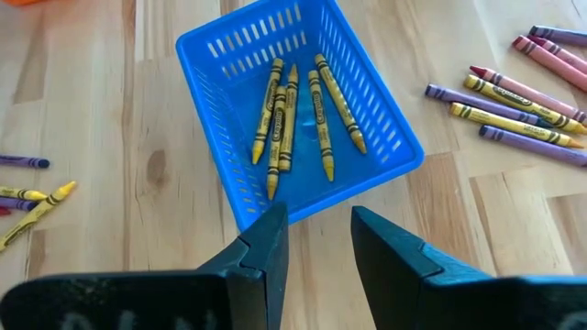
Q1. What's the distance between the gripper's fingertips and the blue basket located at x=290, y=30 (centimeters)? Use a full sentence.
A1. Measured from the fingertips, the blue basket is 17.9 cm away.

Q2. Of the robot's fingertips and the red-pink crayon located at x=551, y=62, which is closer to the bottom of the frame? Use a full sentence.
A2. The robot's fingertips are nearer the bottom of the frame than the red-pink crayon located at x=551, y=62.

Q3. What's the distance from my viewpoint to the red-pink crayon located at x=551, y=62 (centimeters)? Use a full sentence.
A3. The camera sees the red-pink crayon located at x=551, y=62 at a depth of 22.4 cm.

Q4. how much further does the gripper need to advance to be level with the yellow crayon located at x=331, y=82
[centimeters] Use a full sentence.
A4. The gripper's remaining advance to be level with the yellow crayon located at x=331, y=82 is 15.0 cm.

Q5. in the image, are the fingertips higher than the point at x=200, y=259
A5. Yes.

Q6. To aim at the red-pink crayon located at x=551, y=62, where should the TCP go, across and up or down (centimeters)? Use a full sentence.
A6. Lining up the fingers on the red-pink crayon located at x=551, y=62 means moving them 18.1 cm right and 5.0 cm up.

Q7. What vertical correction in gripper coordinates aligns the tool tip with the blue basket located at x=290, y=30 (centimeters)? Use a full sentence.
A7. The up/down offset of the blue basket located at x=290, y=30 from the tool axis, in gripper coordinates, is 7.3 cm up.

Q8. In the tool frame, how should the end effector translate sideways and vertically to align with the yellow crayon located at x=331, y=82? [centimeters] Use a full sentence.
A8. The in-plane displacement from the gripper axis to the yellow crayon located at x=331, y=82 amounts to 1.5 cm right and 3.4 cm up.

